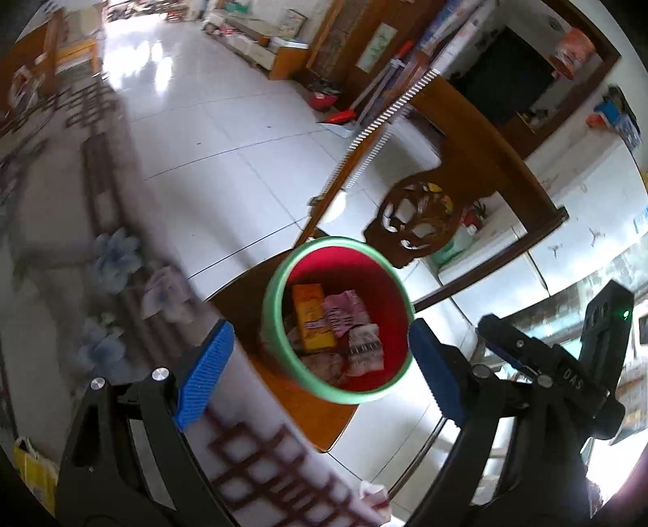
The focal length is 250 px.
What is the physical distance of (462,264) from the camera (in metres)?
1.336

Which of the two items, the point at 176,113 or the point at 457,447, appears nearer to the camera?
the point at 457,447

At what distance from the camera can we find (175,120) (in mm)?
1236

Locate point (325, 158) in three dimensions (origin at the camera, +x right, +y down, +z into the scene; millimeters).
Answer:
(17, -645, 1589)

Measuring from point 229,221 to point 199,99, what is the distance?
1156 millimetres

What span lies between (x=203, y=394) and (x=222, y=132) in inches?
63.28

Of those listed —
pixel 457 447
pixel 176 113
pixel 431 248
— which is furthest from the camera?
pixel 176 113

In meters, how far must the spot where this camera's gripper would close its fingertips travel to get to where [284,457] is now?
0.145

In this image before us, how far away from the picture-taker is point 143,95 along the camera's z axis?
1.225 meters

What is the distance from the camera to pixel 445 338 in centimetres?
129.7

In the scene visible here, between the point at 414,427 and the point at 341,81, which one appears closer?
the point at 414,427

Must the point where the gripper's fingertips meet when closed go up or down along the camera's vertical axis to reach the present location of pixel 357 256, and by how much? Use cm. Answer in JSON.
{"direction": "up", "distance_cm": 3.2}

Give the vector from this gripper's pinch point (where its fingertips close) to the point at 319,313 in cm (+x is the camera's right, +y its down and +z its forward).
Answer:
(-0.6, 7.3, 31.6)

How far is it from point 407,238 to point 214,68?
242.0cm

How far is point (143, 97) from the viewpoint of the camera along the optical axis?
1213mm

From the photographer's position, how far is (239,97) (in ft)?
5.201

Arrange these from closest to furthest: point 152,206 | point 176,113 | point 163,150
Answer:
point 152,206
point 163,150
point 176,113

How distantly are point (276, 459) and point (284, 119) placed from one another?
1.906 m

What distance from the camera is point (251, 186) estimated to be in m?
1.234

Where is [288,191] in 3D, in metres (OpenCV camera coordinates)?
(-0.184, -0.340, 1.319)

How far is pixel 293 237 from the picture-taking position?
1.196 m

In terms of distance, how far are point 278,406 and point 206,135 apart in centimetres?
153.7

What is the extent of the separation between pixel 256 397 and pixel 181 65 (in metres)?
2.705

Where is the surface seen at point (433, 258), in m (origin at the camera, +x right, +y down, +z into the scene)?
(0.745, 0.026, 1.551)

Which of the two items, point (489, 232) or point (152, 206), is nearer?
point (152, 206)

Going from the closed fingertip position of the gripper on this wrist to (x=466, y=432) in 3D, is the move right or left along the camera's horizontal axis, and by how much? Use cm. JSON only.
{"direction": "right", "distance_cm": 4.0}

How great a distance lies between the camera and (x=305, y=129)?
166.8 cm
